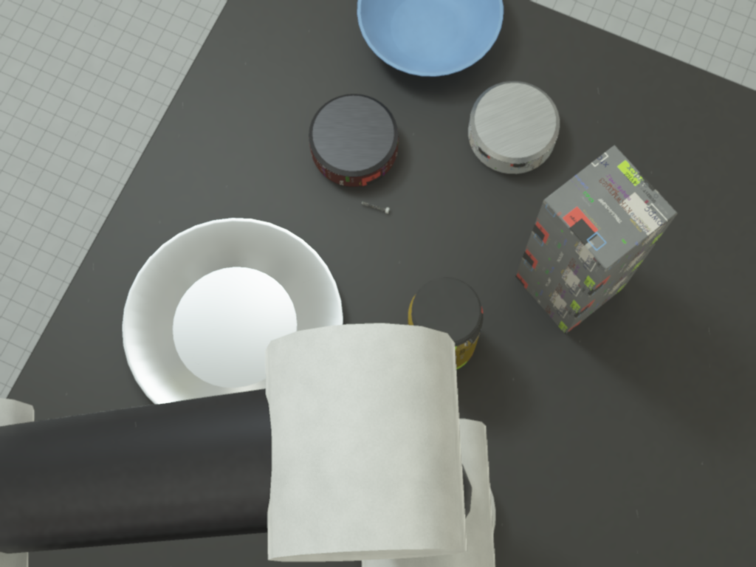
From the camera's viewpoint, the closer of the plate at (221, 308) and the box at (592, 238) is the box.
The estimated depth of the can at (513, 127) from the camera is 1077 mm.
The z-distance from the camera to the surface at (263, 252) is 1070 mm.
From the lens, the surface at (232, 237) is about 1071 mm away.
